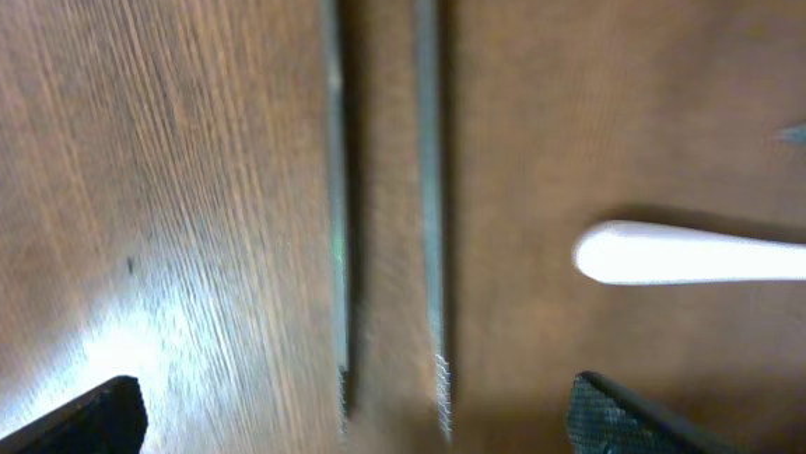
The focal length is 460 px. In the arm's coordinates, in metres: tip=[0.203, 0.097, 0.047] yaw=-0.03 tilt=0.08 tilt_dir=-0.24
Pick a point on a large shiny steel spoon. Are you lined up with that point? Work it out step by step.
Large shiny steel spoon: pixel (630, 252)
Spot straight below the gripper: (341, 261)
Error right in the image: about 0.097 m
Error up in the image: about 0.001 m
Image right, in the arm's axes = (cos(yaw), sin(yaw)) = (cos(-0.03), sin(-0.03)) = (1.000, -0.030)
Image up, in the arm's axes = (-sin(yaw), cos(yaw)) = (0.030, 1.000)
Move = error right * image right + error up * image up = 0.097 * (1.000, -0.030) + 0.001 * (0.030, 1.000) = (0.097, -0.002) m
New position = tip + move = (0.203, 0.097) + (0.097, -0.002) = (0.300, 0.095) m
Distance to move = sqrt(0.097^2 + (-0.002)^2) = 0.097 m
Lined up (within 0.02 m)? 0.097 >= 0.02, so no
